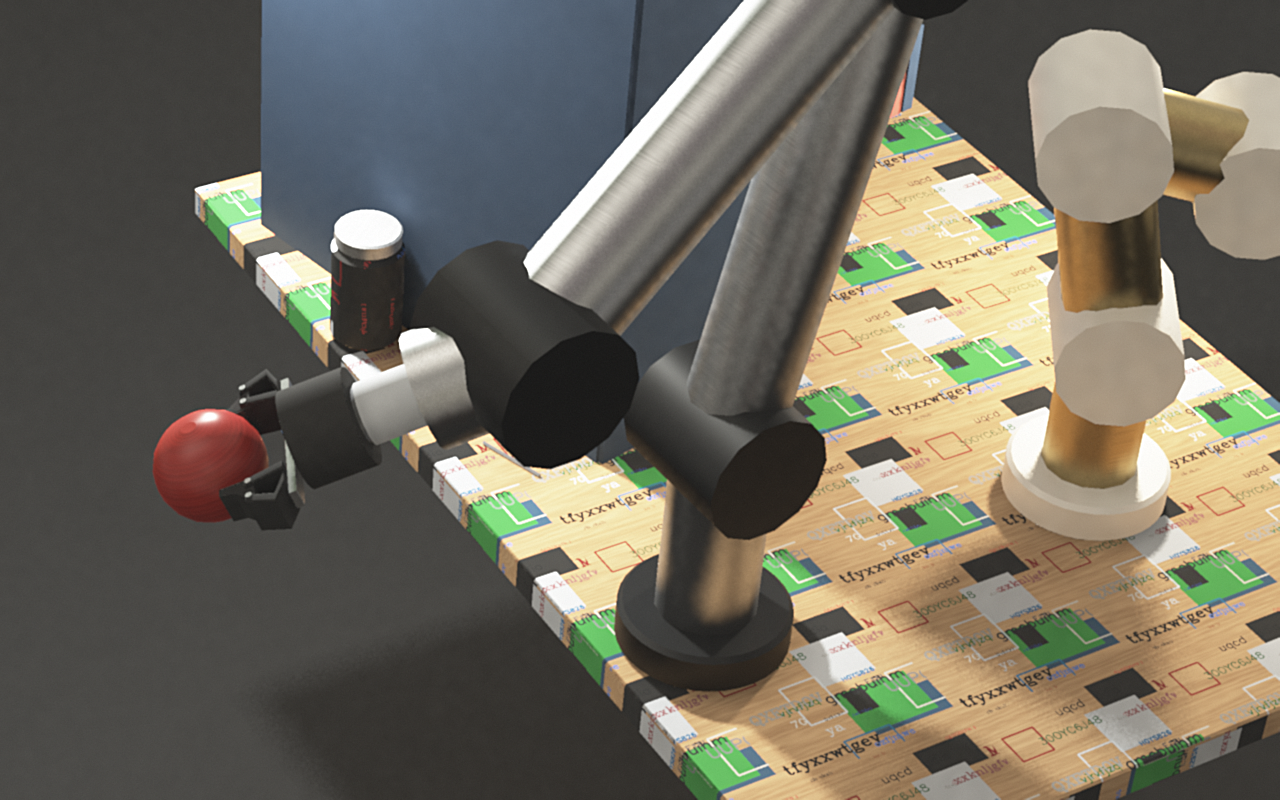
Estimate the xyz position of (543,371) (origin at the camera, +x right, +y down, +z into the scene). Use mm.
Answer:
(-61, -18, 2030)

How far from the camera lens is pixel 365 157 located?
2755mm

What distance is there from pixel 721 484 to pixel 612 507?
31.2 cm

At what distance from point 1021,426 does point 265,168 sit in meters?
0.711

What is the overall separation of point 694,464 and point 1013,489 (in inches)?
16.32

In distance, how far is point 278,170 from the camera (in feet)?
9.390

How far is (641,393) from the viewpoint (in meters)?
2.393

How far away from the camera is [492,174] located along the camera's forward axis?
2.630 meters

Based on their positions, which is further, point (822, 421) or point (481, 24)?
point (822, 421)

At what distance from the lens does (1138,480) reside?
2.659m

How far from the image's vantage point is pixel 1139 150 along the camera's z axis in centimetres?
243.0

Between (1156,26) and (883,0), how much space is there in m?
2.597

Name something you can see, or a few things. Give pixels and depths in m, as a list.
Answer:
- jar [367, 280]: 2.727 m

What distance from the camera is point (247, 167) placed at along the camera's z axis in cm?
419.7

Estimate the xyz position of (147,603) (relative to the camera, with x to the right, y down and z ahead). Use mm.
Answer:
(-533, 220, 3503)

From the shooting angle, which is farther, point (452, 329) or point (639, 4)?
point (639, 4)

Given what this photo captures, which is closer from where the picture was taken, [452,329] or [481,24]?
[452,329]

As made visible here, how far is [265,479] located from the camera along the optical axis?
2.072 m
